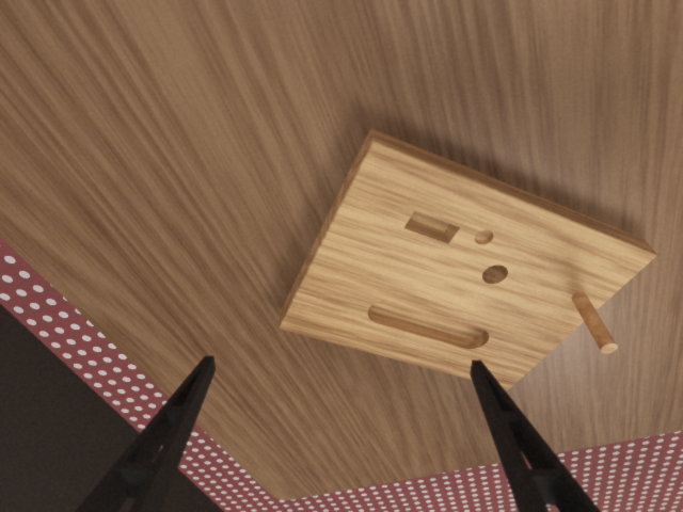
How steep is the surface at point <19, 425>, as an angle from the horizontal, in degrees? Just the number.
90
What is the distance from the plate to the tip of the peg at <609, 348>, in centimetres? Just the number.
3
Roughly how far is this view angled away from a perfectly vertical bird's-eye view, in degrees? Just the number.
39
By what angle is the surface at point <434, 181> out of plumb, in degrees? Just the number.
90
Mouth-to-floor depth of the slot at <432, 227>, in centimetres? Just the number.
1
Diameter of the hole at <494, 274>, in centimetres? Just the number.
1
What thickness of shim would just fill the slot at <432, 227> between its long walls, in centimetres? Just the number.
1
